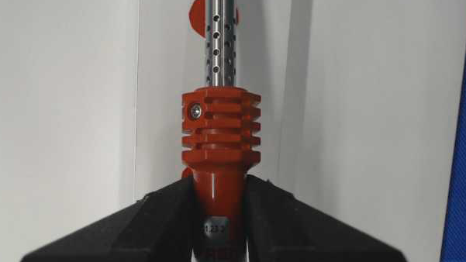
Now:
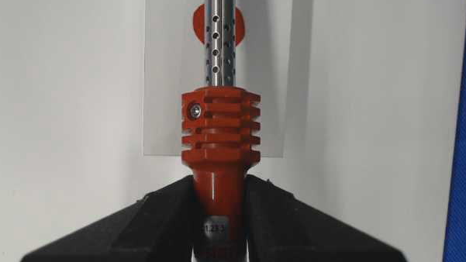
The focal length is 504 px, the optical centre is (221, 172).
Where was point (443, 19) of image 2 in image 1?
[430, 154]
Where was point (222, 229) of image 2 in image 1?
moved
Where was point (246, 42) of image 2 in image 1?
hidden
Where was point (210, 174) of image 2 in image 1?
moved
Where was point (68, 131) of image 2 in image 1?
out of view
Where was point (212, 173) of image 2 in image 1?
moved
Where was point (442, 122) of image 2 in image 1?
[427, 250]
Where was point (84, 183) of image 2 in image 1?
out of view
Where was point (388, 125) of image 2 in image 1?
hidden
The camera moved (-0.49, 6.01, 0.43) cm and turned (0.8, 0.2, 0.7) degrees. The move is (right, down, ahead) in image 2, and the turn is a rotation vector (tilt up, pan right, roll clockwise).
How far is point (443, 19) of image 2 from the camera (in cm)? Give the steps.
Same point in image 1: (430, 154)
Lens distortion: small
With the camera's turn undone = (430, 154) rotated by (-0.8, -0.2, -0.7) degrees = (428, 159)
Parallax in y = 159 - 19 = 140 px
Pixels from centre = 159 - 172 = -13 px
Depth = (focal length · move down - pixels from centre · move ahead) / parallax = (504 · 6.01 - (-13) · 0.43) / 140 = (3029.04 - (-5.59)) / 140 = 3034.63 / 140 = 21.7 cm
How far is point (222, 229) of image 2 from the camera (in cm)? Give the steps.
Same point in image 1: it moved, so can't triangulate
Estimated depth ≈ 14.6 cm
